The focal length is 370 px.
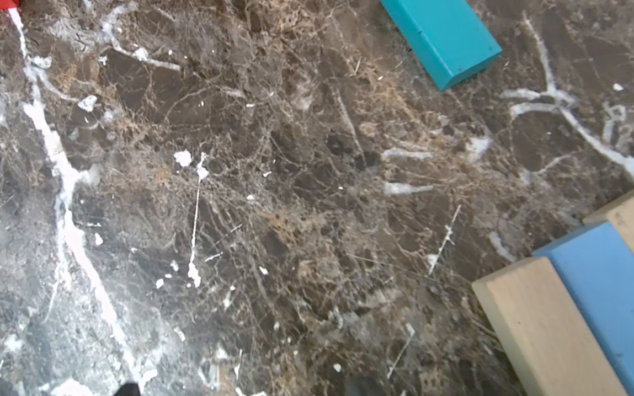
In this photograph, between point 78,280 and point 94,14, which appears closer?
point 78,280

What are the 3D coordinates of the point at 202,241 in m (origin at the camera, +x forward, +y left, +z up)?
(0.177, 0.057, -0.020)

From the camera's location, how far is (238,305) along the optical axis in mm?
173

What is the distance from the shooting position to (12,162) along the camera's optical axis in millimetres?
173

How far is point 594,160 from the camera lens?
0.682ft

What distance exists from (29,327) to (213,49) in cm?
16.3

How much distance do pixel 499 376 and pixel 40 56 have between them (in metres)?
0.278

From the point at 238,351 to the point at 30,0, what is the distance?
0.734ft

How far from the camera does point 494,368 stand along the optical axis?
0.182 meters

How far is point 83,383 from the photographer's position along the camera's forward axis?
0.157 metres

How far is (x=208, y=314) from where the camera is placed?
0.170 metres

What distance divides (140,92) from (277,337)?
13.9 centimetres

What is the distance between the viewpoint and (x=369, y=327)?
17.8 centimetres

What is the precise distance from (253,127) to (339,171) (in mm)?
49

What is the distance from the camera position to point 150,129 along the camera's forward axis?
185 millimetres

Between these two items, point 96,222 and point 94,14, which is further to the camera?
point 94,14

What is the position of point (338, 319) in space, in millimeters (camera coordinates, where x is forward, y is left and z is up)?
(177, -8, -52)

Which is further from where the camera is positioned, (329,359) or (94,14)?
(94,14)

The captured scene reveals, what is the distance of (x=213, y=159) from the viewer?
0.609 feet

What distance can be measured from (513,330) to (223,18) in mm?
199

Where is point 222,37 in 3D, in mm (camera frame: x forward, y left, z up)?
(201, 54, 84)
